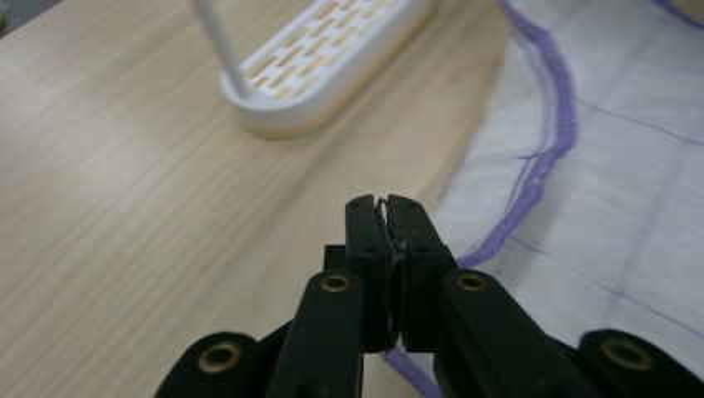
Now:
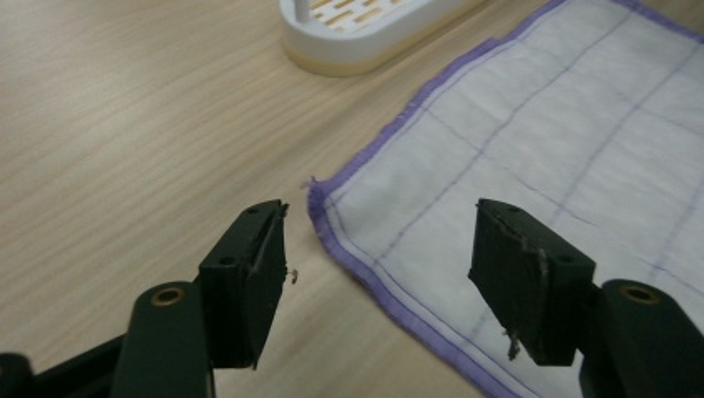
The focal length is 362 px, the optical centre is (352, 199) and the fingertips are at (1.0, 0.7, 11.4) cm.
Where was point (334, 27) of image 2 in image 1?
[280, 88]
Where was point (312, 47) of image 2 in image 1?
[261, 119]
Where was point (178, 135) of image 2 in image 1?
[155, 234]
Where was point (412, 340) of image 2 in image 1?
out of view
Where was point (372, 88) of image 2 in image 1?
[329, 143]
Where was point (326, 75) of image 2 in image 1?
[282, 139]
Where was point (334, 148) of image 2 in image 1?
[301, 217]
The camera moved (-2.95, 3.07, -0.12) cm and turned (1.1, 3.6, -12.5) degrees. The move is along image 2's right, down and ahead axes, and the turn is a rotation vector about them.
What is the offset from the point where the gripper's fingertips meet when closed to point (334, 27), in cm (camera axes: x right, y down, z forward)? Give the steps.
Same point in image 1: (280, 88)
Lens distortion: small
With the camera's turn undone = (280, 88) rotated by (-1.1, -3.6, 12.5) degrees = (282, 79)
Shift in x = 282 − 334 = -52 px
Pixels from centre = 282 − 352 = -70 px
Depth = (focal length × move right − pixels from centre × move ahead) / shift = (362 × (-2.95) − (-70) × (-0.12)) / (-52) = (-1067.9 − 8.4) / (-52) = -1076.3 / (-52) = 20.7 cm
Right of the camera = (x − centre x) × depth / focal length = (334 − 352) × 20.7 / 362 = -1.0 cm
Down from the camera = (y − centre y) × depth / focal length = (27 − 199) × 20.7 / 362 = -9.8 cm
From the fingertips = (right, down, depth) − fingertips = (-1.0, -9.8, 20.7) − (1.0, 0.7, 11.4) = (-2.0, -10.5, 9.3) cm
Between the fingers? no
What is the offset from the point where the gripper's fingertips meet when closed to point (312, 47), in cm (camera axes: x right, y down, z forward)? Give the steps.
Same point in image 1: (261, 119)
Lens distortion: small
With the camera's turn undone = (261, 119) rotated by (-1.1, -3.6, 12.5) degrees = (256, 105)
Shift in y = 105 − 47 = 58 px
Pixels from centre = 105 − 199 = -94 px
Depth = (focal length × move down − pixels from centre × move ahead) / shift = (362 × 3.07 − (-94) × (-0.12)) / 58 = (1111.34 − 11.28) / 58 = 1100.06 / 58 = 19.0 cm
Right of the camera = (x − centre x) × depth / focal length = (312 − 352) × 19.0 / 362 = -2.1 cm
Down from the camera = (y − centre y) × depth / focal length = (47 − 199) × 19.0 / 362 = -8.0 cm
From the fingertips = (right, down, depth) − fingertips = (-2.1, -8.0, 19.0) − (1.0, 0.7, 11.4) = (-3.1, -8.7, 7.6) cm
Between the fingers? no
